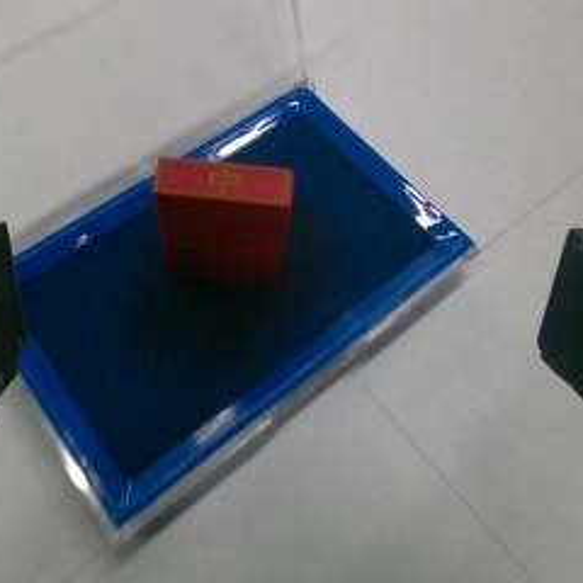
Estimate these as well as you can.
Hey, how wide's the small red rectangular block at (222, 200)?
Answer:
Just about 3.1 centimeters.
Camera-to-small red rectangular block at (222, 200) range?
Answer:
It's roughly 12.5 centimeters from the lens.
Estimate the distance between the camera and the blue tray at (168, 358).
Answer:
Approximately 14.9 centimeters.
